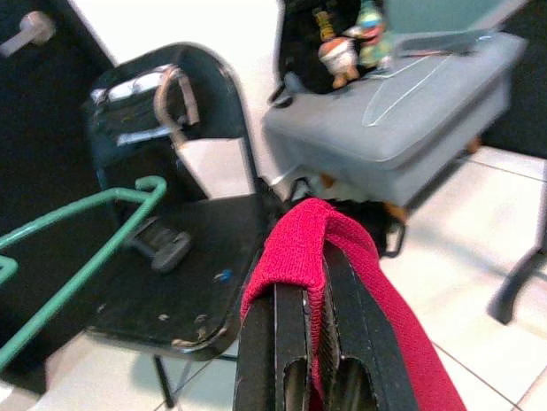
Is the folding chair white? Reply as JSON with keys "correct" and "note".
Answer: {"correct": false, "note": "The folding chair is black."}
What's the z-distance of the red cloth located at (306, 242) from the camera, in mm?
Answer: Roughly 88 millimetres from the viewpoint.
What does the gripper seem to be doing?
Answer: It seems to be holding or moving a piece of fabric.
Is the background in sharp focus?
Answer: No, it's rather blurry.
Which has the lower depth value, point (170, 329) or point (349, 322)?
Answer: Point (349, 322) is closer.
